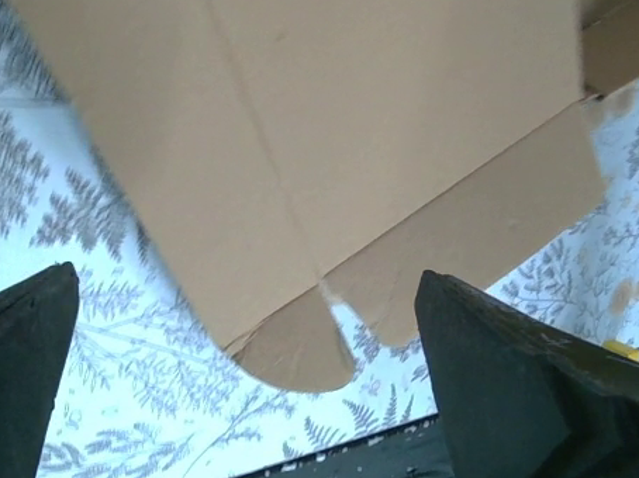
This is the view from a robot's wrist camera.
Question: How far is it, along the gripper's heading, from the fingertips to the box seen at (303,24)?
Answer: Close to 4.9 inches.

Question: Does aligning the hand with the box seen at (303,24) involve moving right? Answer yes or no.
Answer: Yes

